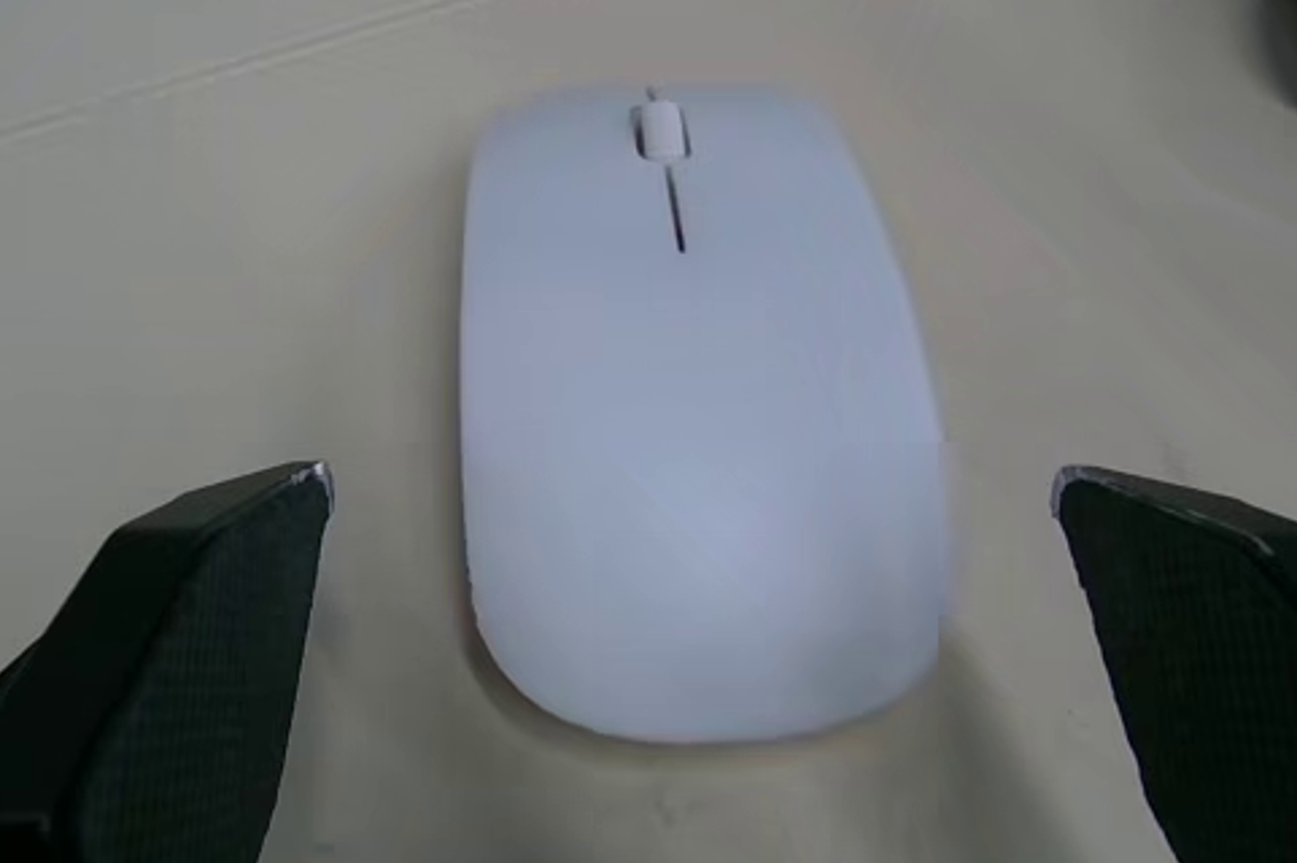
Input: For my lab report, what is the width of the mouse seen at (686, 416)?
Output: 5.4 cm.
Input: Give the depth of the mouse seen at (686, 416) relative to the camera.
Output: 12.0 cm.
